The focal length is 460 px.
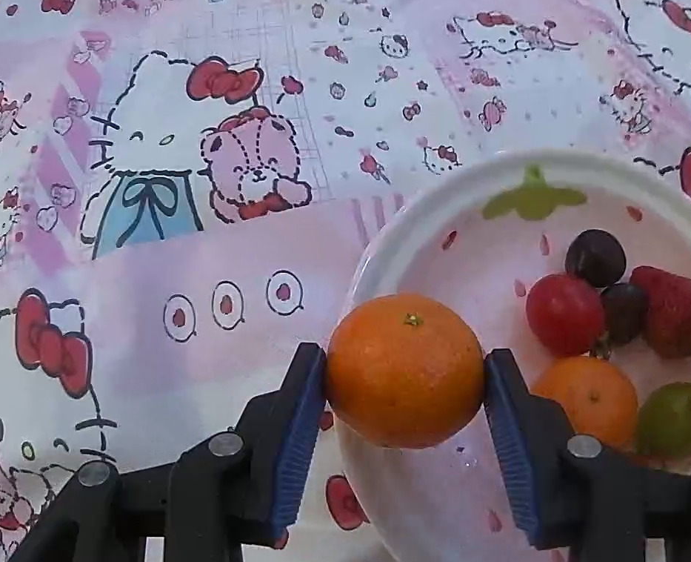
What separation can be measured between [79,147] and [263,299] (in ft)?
0.43

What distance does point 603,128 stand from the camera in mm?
197

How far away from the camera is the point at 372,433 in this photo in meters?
0.11

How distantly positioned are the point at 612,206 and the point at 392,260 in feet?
0.36

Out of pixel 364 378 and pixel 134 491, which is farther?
pixel 364 378

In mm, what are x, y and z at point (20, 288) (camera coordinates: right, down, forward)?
(-145, 7, 164)

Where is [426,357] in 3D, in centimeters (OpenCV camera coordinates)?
(1.9, 1.8, 10.5)

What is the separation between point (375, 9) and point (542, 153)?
145mm

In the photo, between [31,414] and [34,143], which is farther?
[34,143]

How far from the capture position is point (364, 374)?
0.11 m

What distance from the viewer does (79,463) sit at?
0.15m

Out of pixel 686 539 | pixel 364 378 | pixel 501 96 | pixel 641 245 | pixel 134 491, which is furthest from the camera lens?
pixel 501 96

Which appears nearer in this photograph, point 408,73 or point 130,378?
point 130,378

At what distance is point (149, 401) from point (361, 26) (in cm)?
22.5

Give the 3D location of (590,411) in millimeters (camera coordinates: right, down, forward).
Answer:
(80, 45, 132)

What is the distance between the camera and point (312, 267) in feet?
0.59

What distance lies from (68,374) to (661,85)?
330 mm

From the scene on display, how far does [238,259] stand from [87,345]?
7.4 centimetres

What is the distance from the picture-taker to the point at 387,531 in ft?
0.44

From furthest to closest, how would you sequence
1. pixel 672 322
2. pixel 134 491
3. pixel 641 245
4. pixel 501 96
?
pixel 501 96
pixel 641 245
pixel 672 322
pixel 134 491

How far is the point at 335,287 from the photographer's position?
0.18 meters

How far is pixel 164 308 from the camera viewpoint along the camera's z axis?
0.573 ft

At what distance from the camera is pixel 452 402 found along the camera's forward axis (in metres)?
0.10
